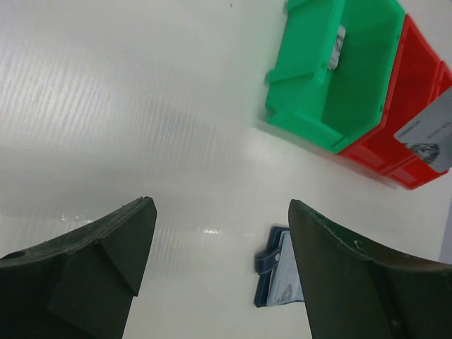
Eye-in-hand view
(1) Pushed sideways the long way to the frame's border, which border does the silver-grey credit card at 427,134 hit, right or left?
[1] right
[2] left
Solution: 2
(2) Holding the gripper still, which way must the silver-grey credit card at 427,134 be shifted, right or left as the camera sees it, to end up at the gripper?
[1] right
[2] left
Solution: 2
